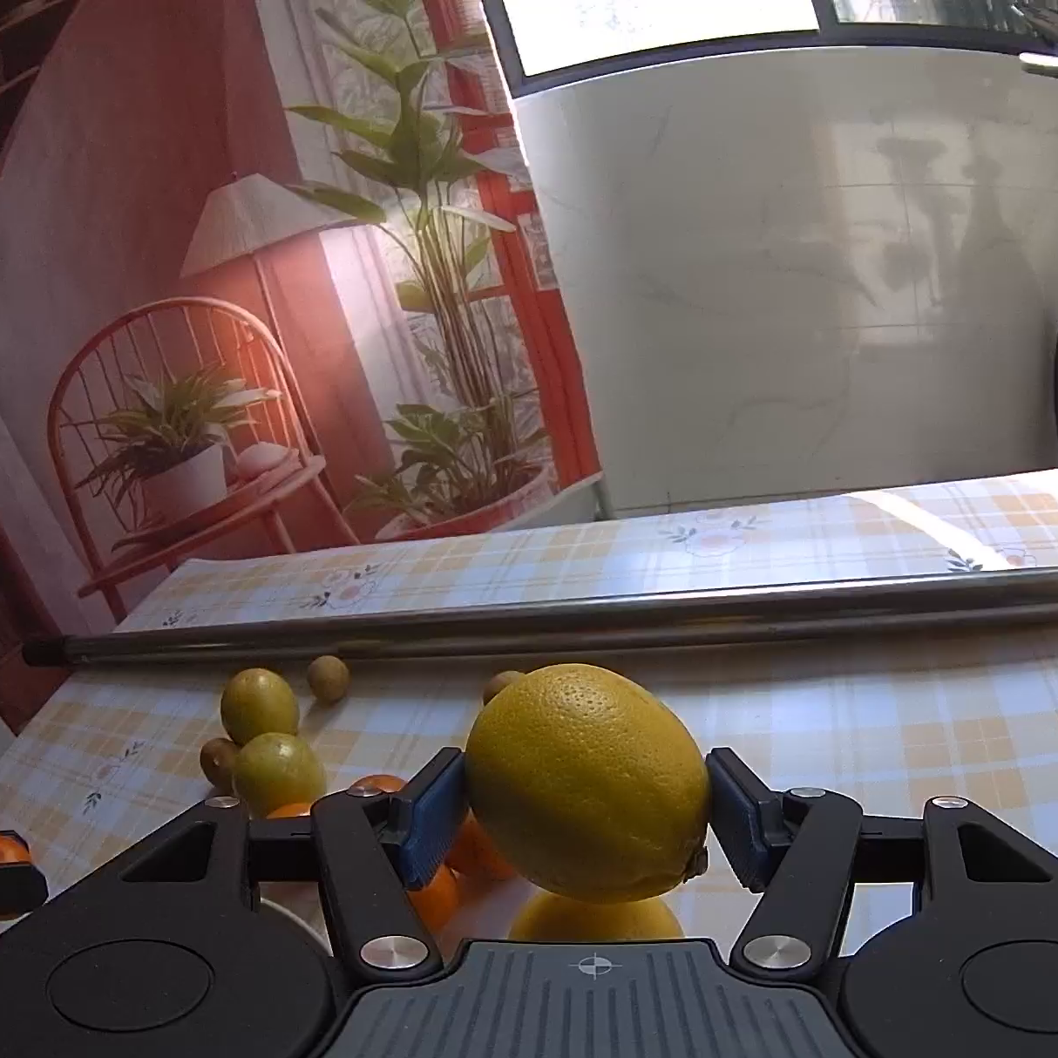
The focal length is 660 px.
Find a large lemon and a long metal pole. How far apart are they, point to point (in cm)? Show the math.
Large lemon: at (585, 776), depth ≈ 11.6 cm
Long metal pole: at (987, 600), depth ≈ 26.8 cm
Offset across the image ≈ 19.4 cm
Depth offset = 26.8 - 11.6 = 15.2 cm
Distance = √(offset across the image² + depth offset²) = √(19.4² + 15.2²) = 24.6 cm
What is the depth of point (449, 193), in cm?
88.7
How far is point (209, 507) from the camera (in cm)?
87.9
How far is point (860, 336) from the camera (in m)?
1.170
